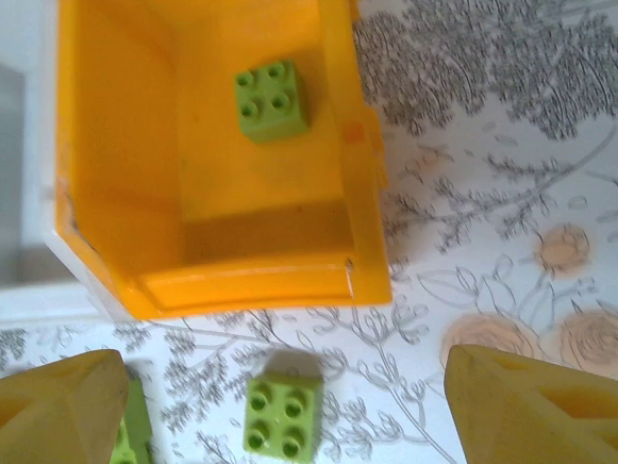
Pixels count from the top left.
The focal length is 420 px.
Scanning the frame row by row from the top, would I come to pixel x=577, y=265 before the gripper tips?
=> Yes.
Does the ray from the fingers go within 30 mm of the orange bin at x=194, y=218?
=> No.
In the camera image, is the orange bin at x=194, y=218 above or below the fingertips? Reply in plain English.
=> The orange bin at x=194, y=218 appears above the fingertips in the camera image.
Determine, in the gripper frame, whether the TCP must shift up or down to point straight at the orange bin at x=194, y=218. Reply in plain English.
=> It's down in the gripper's frame.
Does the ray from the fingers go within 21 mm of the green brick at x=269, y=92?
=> No.
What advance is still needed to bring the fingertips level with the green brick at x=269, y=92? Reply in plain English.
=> Still 136 mm.
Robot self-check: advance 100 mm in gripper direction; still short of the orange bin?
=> Yes.
